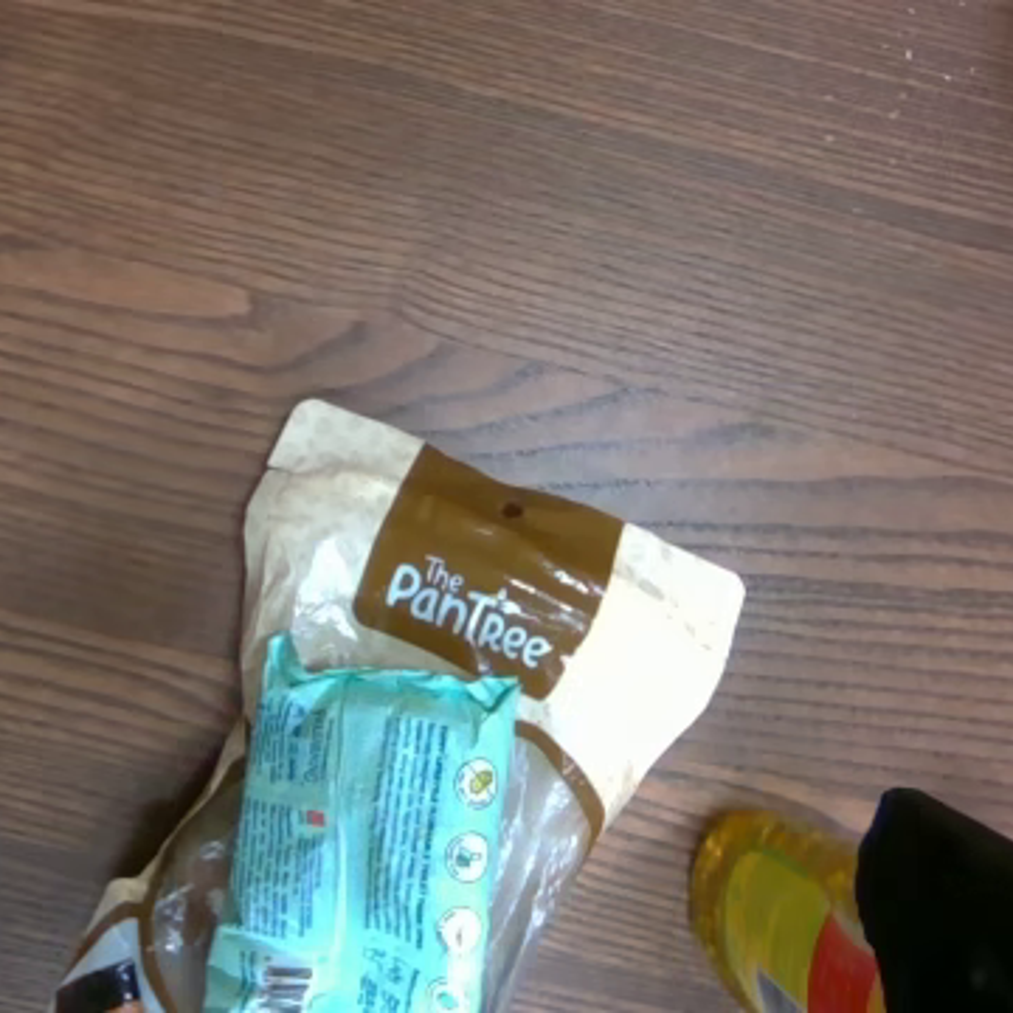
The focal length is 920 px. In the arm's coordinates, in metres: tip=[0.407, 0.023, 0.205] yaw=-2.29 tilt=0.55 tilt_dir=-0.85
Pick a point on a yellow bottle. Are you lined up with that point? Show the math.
Yellow bottle: pixel (775, 913)
Going straight down, the gripper lands at: (357, 685)
Offset right in the image: about 0.118 m
Offset up in the image: about -0.063 m
Image right, in the arm's axes = (cos(yaw), sin(yaw)) = (cos(-2.29), sin(-2.29)) = (-0.659, -0.752)
Image up, in the arm's axes = (-sin(yaw), cos(yaw)) = (0.752, -0.659)
Move = offset right * image right + offset up * image up = 0.118 * (-0.659, -0.752) + (-0.063) * (0.752, -0.659) = (-0.125, -0.047) m
Target = tip + move = (0.407, 0.023) + (-0.125, -0.047) = (0.282, -0.024) m
Distance to move = sqrt((-0.125)^2 + (-0.047)^2) = 0.134 m
Lined up (within 0.02 m)? 0.134 >= 0.02, so no
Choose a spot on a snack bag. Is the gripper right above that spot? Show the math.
Snack bag: pixel (423, 566)
Going straight down, the gripper lands at: (357, 685)
Offset right in the image: about 0.020 m
Offset up in the image: about 0.033 m
Image right, in the arm's axes = (cos(yaw), sin(yaw)) = (cos(-2.29), sin(-2.29)) = (-0.659, -0.752)
Image up, in the arm's axes = (-sin(yaw), cos(yaw)) = (0.752, -0.659)
Move = offset right * image right + offset up * image up = 0.020 * (-0.659, -0.752) + 0.033 * (0.752, -0.659) = (0.012, -0.037) m
Target = tip + move = (0.407, 0.023) + (0.012, -0.037) = (0.419, -0.014) m
Distance to move = sqrt(0.012^2 + (-0.037)^2) = 0.039 m
Lined up (within 0.02 m)? 0.039 >= 0.02, so no
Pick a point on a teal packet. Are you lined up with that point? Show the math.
Teal packet: pixel (355, 918)
Going straight down, the gripper lands at: (357, 685)
Offset right in the image: about 0.000 m
Offset up in the image: about -0.062 m
Image right, in the arm's axes = (cos(yaw), sin(yaw)) = (cos(-2.29), sin(-2.29)) = (-0.659, -0.752)
Image up, in the arm's axes = (-sin(yaw), cos(yaw)) = (0.752, -0.659)
Move = offset right * image right + offset up * image up = 0.000 * (-0.659, -0.752) + (-0.062) * (0.752, -0.659) = (-0.047, 0.041) m
Target = tip + move = (0.407, 0.023) + (-0.047, 0.041) = (0.360, 0.064) m
Distance to move = sqrt((-0.047)^2 + 0.041^2) = 0.062 m
Lined up (within 0.02 m)? 0.062 >= 0.02, so no
